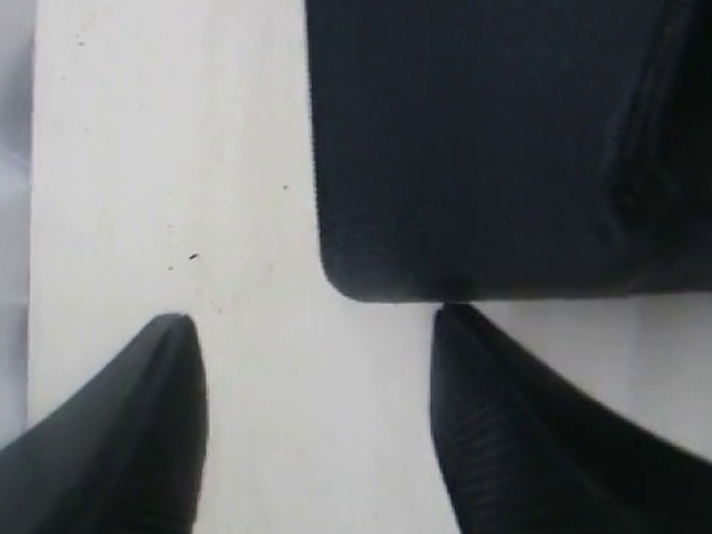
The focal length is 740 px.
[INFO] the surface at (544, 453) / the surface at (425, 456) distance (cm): 18.6
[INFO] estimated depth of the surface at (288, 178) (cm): 28.1
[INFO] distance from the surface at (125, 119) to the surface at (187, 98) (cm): 4.4
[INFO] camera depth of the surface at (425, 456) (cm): 25.7
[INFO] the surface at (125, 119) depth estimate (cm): 33.9
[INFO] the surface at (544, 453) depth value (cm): 7.6
